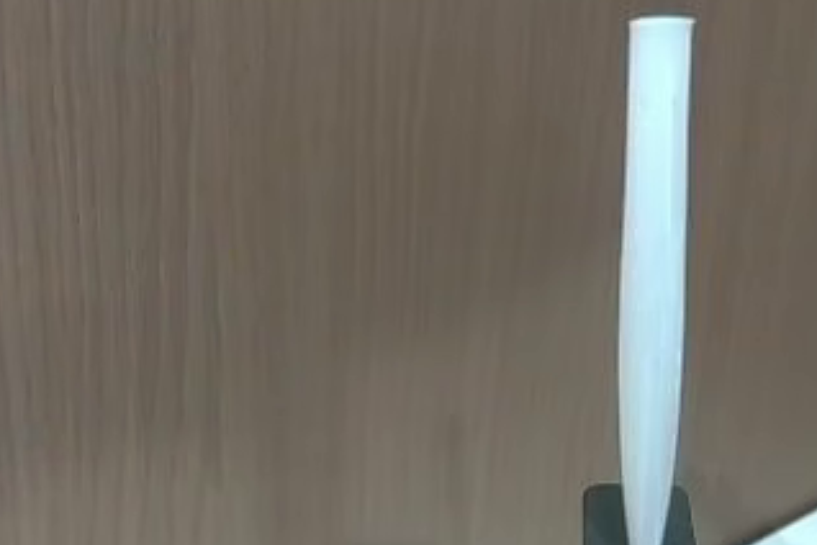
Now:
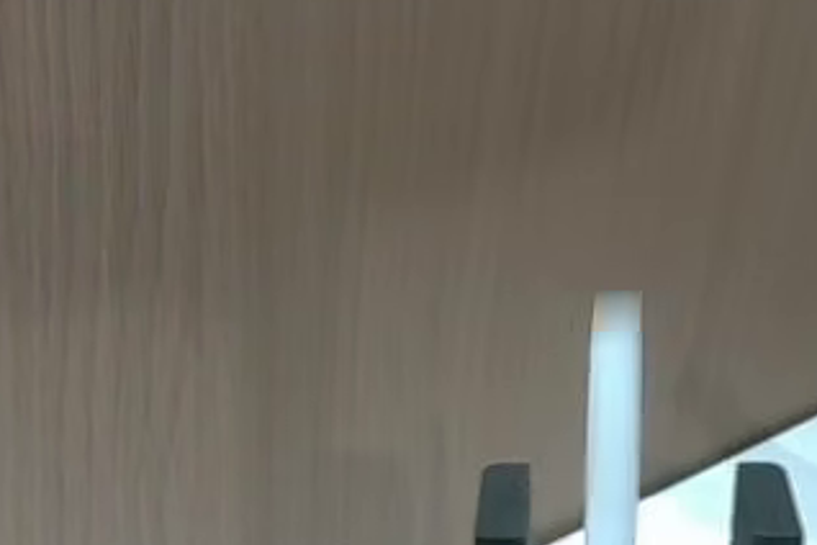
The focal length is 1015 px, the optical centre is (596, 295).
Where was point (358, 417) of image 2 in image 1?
[368, 536]
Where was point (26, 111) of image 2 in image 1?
[61, 285]
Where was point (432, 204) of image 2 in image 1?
[432, 335]
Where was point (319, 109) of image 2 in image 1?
[324, 260]
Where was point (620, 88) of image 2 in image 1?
[607, 216]
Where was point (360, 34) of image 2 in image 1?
[360, 191]
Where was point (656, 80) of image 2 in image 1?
hidden
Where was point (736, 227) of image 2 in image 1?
[729, 333]
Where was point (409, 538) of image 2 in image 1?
out of view
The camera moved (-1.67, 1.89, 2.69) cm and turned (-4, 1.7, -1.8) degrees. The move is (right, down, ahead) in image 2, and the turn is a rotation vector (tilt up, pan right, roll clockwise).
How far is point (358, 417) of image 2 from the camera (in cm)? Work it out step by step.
Match in image 1: (368, 536)
Lens distortion: small
Corrected for the turn = (368, 536) rotated by (4, -1.7, 1.8) degrees = (333, 456)
Disparity in y = 456 - 417 = 39 px
Pixels from centre = 456 - 295 = 161 px
Depth = (focal length × move down - pixels from centre × move ahead) / disparity = (1015 × 1.89 - 161 × 2.69) / 39 = (1918.35 - 433.09) / 39 = 1485.26 / 39 = 38.1 cm
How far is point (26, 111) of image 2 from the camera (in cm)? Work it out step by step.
Match in image 1: (61, 285)
Lens distortion: small
Corrected for the turn = (61, 285) rotated by (4, -1.7, 1.8) degrees = (22, 196)
Disparity in y = 196 - 111 = 85 px
Pixels from centre = 196 - 295 = -99 px
Depth = (focal length × move down - pixels from centre × move ahead) / disparity = (1015 × 1.89 - (-99) × 2.69) / 85 = (1918.35 - (-266.31)) / 85 = 2184.66 / 85 = 25.7 cm
